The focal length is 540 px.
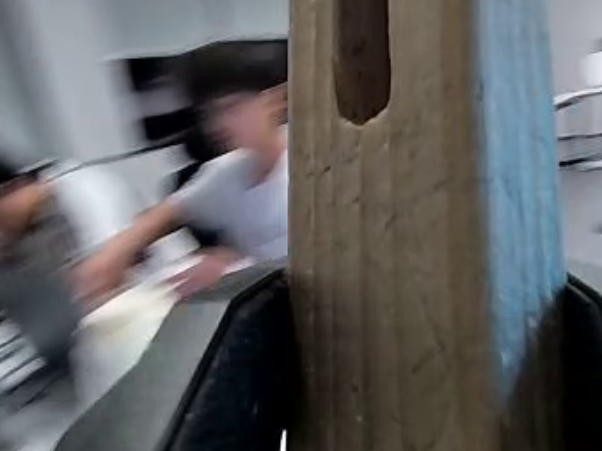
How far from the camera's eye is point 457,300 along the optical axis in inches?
2.56

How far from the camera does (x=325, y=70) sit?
83 mm

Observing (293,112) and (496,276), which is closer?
(496,276)

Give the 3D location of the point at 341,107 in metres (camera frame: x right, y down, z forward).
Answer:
(0.006, -0.018, 0.082)

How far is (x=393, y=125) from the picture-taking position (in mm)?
74

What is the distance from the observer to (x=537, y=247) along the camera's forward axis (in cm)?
6.9

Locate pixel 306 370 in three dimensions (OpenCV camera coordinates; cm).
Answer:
(0.1, 2.2, 8.2)

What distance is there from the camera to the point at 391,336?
7.1 centimetres

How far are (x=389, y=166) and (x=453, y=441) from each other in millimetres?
37

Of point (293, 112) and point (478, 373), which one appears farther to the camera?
point (293, 112)

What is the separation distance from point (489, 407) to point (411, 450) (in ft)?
0.042

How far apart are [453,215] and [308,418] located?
0.038m

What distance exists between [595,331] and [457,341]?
0.018 meters

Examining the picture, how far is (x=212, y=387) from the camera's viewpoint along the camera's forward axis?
0.065 meters

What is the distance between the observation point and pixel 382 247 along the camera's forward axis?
0.240 feet

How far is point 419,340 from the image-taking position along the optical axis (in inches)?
2.69

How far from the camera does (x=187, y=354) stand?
0.069 m

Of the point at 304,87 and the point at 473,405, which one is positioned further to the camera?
the point at 304,87

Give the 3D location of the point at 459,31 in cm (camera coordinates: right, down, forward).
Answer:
(2.0, -2.5, 6.7)

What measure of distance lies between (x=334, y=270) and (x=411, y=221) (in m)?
0.015

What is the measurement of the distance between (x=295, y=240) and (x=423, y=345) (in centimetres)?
2.7
